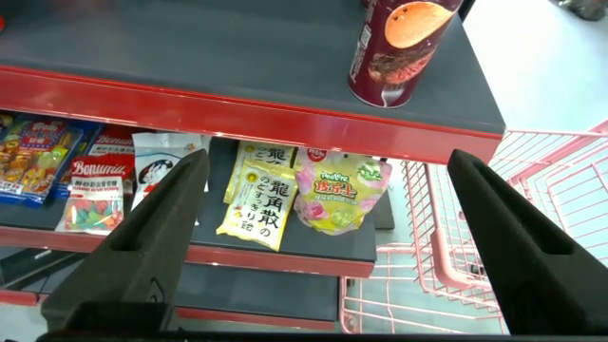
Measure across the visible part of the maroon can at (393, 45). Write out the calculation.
Actual size: about 6.2 cm
Edge pixels: (360, 37), (431, 56)
Apparent size = sqrt((431 - 360)^2 + (56 - 37)^2) = 73 px
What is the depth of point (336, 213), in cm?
62.3
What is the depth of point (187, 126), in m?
0.30
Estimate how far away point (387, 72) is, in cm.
26.9
